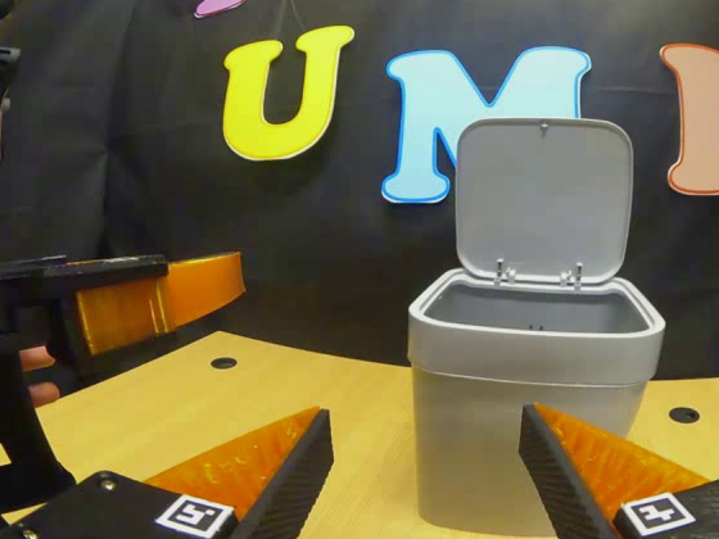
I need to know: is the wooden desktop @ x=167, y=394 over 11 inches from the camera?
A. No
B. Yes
B.
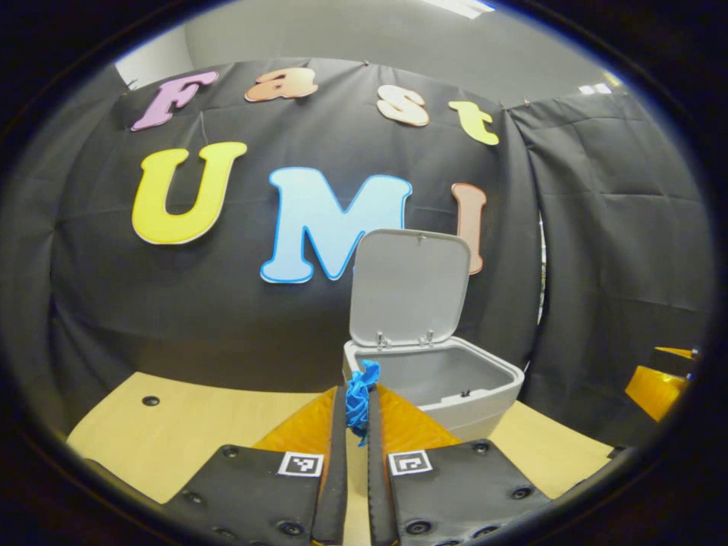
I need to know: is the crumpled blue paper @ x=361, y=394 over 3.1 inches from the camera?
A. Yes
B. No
A.
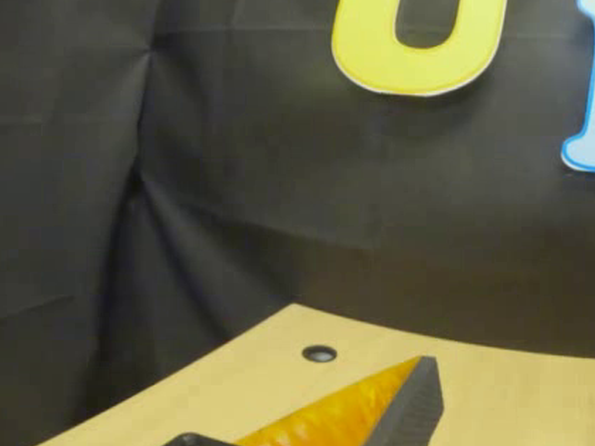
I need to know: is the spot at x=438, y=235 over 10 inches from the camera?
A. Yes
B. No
A.
